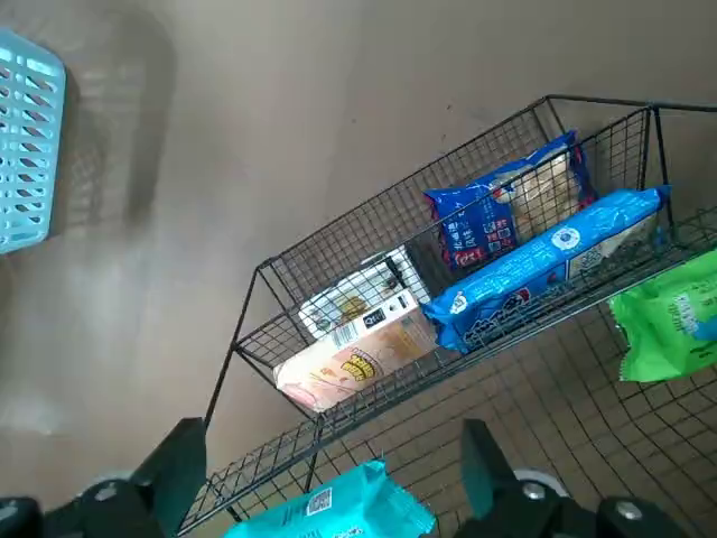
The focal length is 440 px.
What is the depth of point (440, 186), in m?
0.57
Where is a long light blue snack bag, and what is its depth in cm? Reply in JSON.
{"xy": [474, 307], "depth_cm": 38.7}
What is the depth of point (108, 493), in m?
0.10
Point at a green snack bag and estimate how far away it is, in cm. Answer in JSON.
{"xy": [666, 314], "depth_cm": 19.5}
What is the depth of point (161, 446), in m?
0.12
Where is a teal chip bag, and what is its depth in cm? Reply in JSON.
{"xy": [362, 503], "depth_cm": 23.2}
